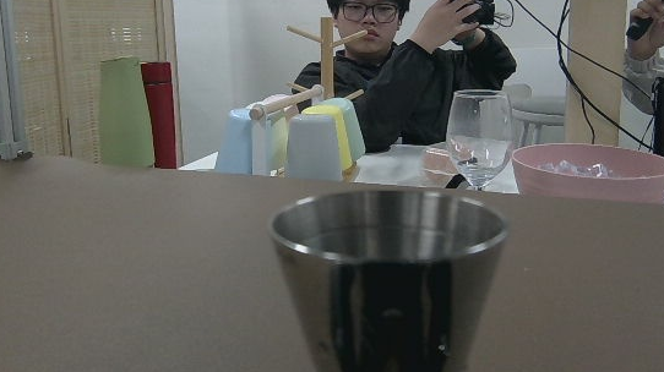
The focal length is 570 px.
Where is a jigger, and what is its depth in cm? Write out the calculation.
Position in the image: (388, 267)
Edge pixels: (293, 301), (483, 301)
Size in the image = 483 − 293 = 190 px
True size ≈ 3.7 cm
Depth = focal length × true size / size in the image = 570 × 3.7 / 190 = 11.1 cm
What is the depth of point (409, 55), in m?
1.186
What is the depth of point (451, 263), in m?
0.106
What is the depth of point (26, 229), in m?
0.494
